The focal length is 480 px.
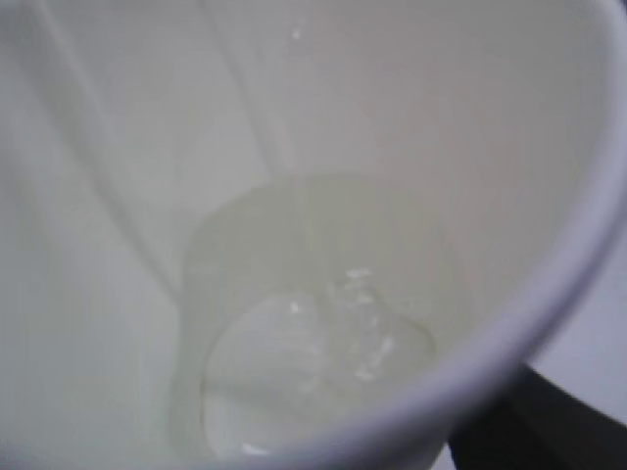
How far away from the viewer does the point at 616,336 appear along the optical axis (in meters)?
0.283

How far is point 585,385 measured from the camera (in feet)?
0.879

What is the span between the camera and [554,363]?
0.915 ft

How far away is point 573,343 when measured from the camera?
285mm

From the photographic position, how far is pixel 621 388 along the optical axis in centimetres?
26.3

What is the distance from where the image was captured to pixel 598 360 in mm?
275
